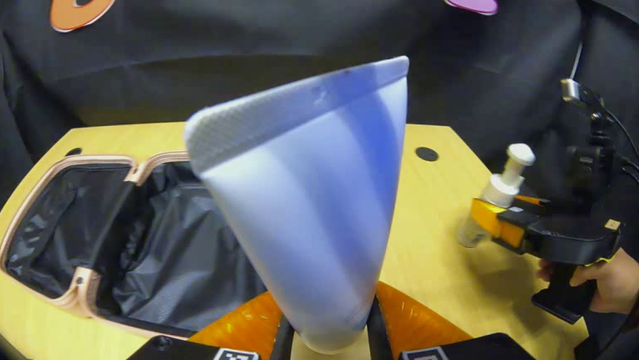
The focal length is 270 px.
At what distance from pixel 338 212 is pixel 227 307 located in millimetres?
268

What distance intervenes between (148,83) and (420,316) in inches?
26.25

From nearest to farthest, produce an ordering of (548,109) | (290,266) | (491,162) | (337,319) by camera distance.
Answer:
(290,266), (337,319), (548,109), (491,162)

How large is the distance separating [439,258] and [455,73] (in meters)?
0.47

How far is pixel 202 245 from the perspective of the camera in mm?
310

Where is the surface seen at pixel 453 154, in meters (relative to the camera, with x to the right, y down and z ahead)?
(0.304, -0.063, 0.544)

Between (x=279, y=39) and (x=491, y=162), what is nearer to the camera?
(x=279, y=39)

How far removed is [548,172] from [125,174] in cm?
97.0

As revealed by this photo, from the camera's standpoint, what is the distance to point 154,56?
17.36 inches

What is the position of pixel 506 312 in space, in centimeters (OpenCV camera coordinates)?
(25.9, 22.0, 26.1)

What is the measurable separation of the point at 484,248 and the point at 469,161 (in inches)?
10.22

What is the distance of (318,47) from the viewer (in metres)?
0.47

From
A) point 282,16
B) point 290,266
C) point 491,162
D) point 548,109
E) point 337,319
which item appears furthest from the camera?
point 491,162

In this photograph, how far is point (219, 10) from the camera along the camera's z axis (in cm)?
39.6

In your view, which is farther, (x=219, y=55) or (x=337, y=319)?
(x=219, y=55)

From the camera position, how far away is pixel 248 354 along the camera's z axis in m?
0.07

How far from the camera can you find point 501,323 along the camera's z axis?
0.25 meters

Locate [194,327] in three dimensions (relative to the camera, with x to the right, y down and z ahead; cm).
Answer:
(-14.2, 18.6, 22.9)

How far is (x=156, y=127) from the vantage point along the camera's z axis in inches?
21.94

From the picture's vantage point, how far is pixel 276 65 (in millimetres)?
496

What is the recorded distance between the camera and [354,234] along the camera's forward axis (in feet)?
0.24

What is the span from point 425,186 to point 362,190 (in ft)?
1.41
